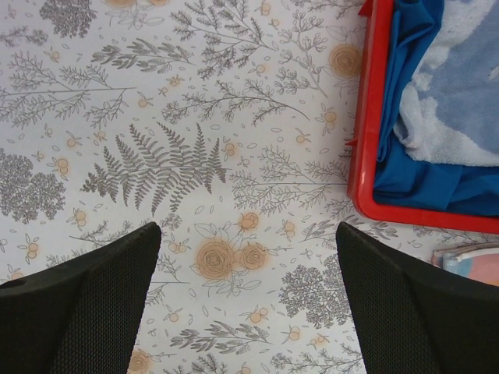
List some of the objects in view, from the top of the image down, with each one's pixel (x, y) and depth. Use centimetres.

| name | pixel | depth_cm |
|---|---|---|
| red plastic bin | [365, 142] | 26.3 |
| blue cloth | [401, 180] | 28.9 |

